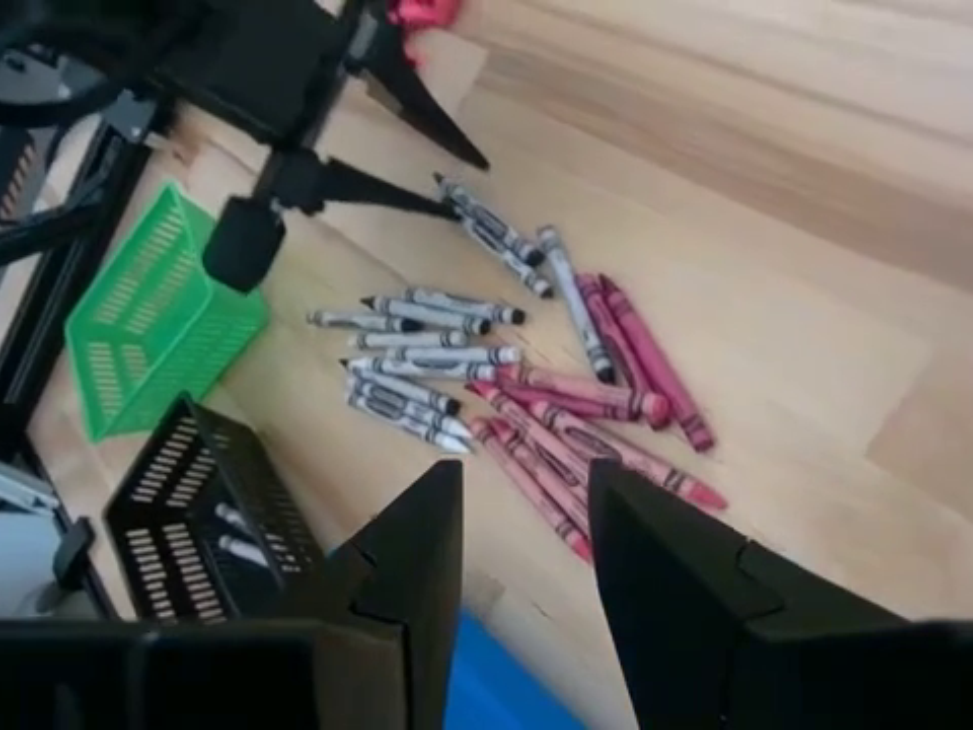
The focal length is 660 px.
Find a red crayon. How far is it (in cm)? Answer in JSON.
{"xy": [629, 404], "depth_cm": 27.6}
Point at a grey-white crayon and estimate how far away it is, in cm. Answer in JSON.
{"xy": [552, 244], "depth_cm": 32.3}
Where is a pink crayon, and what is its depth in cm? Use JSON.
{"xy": [657, 366], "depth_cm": 28.0}
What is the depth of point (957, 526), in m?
0.22
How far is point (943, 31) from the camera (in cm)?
24.5
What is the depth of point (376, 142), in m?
0.41
